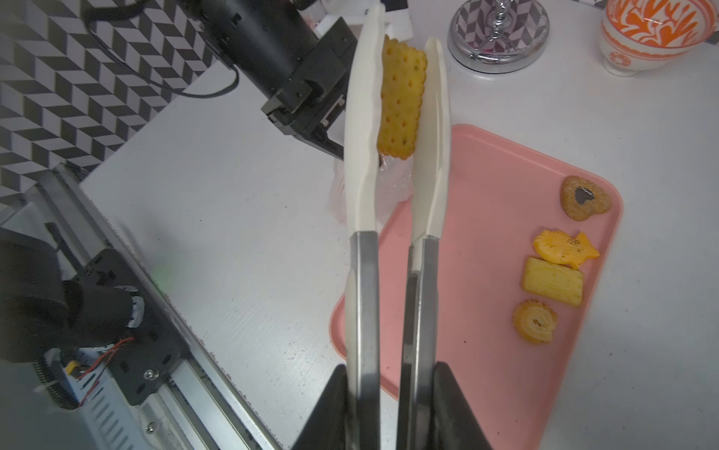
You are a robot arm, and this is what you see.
point (470, 375) depth value - 24.4 cm.
point (87, 420)–point (194, 40) distance - 59.6 cm.
nearer item, point (604, 228) vs point (365, 366) - Point (365, 366).
